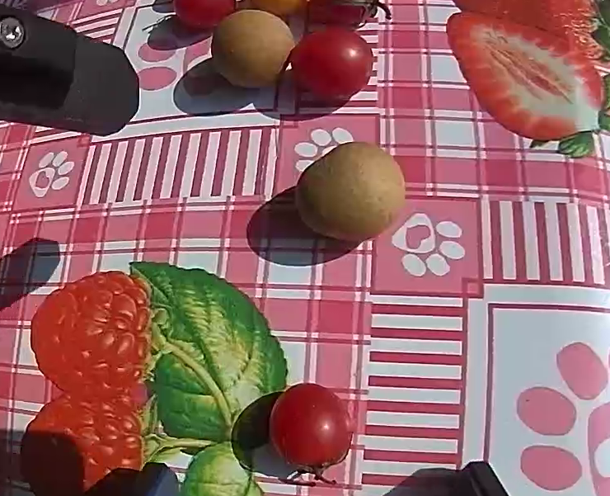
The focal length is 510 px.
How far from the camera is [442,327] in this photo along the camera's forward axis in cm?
13.1

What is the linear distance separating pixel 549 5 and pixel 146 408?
7.80 inches

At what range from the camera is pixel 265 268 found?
144 millimetres

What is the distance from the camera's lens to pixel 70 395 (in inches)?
5.52

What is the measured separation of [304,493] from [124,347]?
0.068 m

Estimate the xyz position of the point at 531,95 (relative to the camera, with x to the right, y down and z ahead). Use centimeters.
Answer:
(7.3, -5.3, 15.0)

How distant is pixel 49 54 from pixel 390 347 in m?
0.106

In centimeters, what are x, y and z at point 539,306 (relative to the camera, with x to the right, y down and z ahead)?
(6.4, 1.4, 12.7)

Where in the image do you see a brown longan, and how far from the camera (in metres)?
(351, 191), 0.122 metres

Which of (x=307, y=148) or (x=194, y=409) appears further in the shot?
(x=307, y=148)

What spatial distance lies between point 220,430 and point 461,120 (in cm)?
11.7

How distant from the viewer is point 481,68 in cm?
15.6

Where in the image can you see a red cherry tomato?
(312, 423)

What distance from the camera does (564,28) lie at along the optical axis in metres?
0.157

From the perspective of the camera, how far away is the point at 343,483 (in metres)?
0.121

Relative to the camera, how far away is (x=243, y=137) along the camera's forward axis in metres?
0.160

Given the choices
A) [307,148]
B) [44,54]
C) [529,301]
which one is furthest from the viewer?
[307,148]

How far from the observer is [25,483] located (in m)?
0.133

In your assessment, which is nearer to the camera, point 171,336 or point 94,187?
point 171,336
